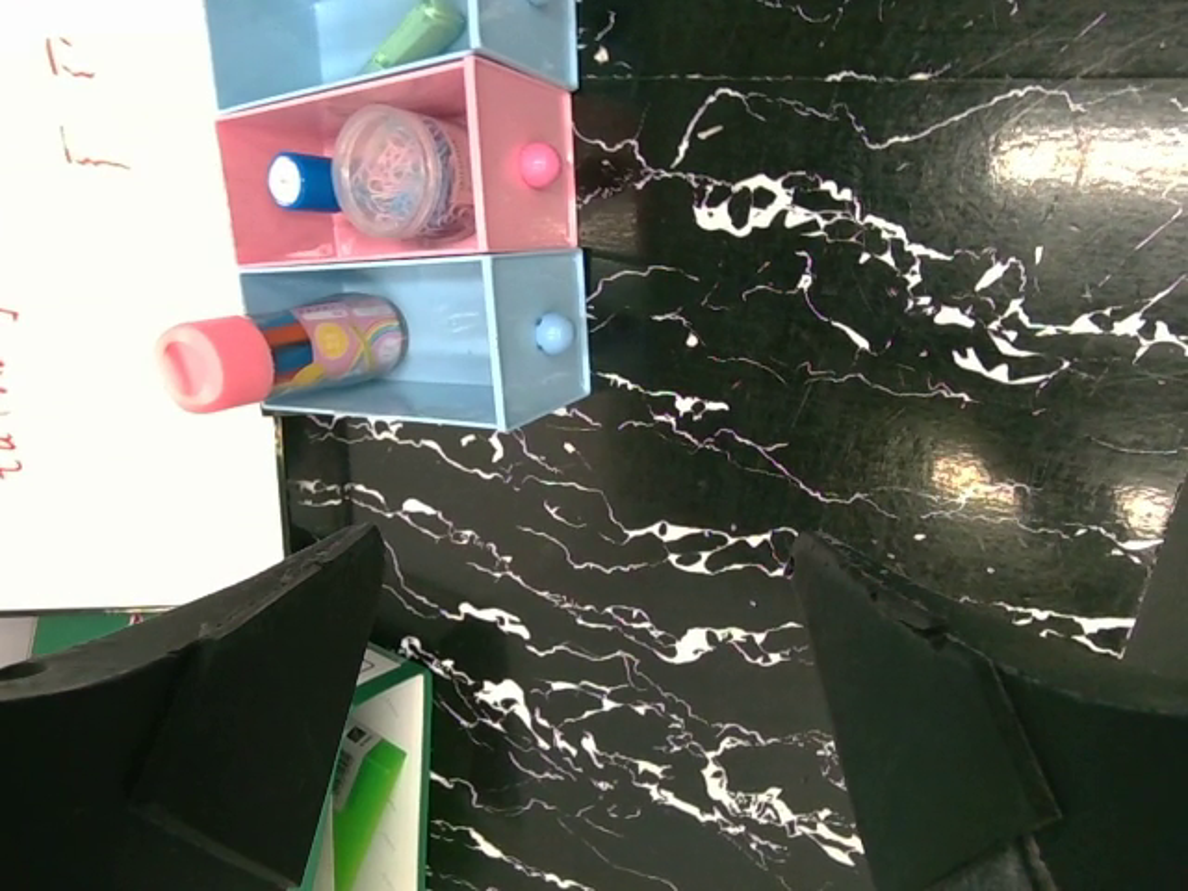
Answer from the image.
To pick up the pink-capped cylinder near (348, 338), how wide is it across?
about 37mm

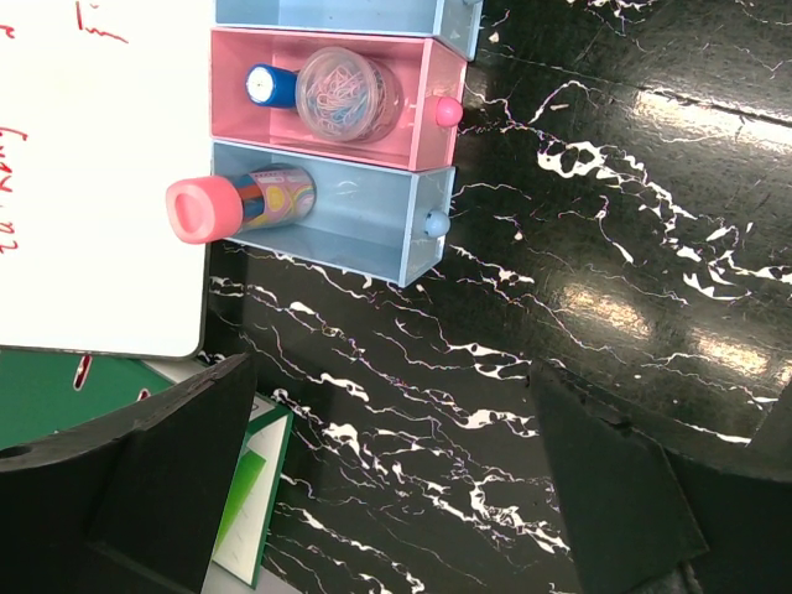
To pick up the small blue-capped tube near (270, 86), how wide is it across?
about 33mm

